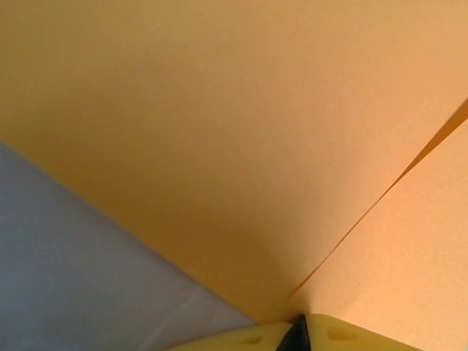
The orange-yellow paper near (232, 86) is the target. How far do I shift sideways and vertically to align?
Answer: 9 mm left; 57 mm up
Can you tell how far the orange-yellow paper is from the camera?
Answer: Roughly 65 mm
